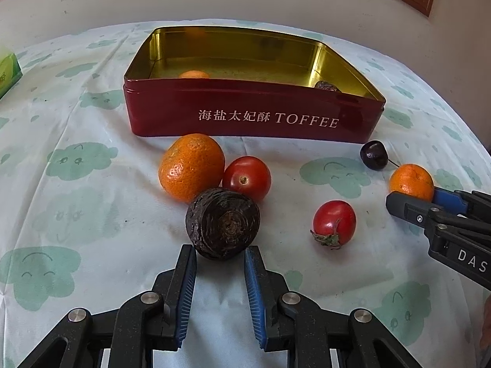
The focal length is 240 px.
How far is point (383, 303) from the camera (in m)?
0.11
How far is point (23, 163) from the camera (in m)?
0.17
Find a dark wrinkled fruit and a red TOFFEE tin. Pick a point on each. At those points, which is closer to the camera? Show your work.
Dark wrinkled fruit: pixel (222, 223), depth ≈ 11.7 cm
Red TOFFEE tin: pixel (256, 120), depth ≈ 18.6 cm
Depths: 11.7 < 18.6
Answer: dark wrinkled fruit
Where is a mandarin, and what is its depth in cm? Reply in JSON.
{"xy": [411, 181], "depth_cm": 14.5}
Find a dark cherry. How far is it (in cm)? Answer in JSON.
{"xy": [374, 155], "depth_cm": 17.9}
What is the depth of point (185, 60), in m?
0.29
